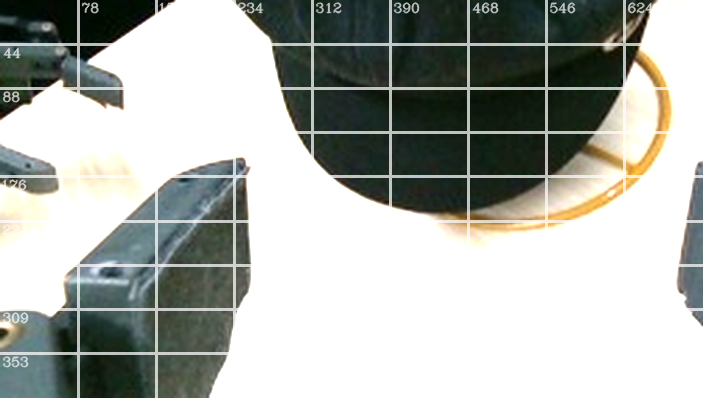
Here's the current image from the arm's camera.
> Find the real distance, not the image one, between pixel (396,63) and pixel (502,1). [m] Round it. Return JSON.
{"value_m": 0.04}
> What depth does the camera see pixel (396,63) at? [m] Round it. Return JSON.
{"value_m": 0.20}
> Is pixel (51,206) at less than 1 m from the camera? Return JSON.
{"value": true}
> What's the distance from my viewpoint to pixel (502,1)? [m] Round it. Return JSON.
{"value_m": 0.18}
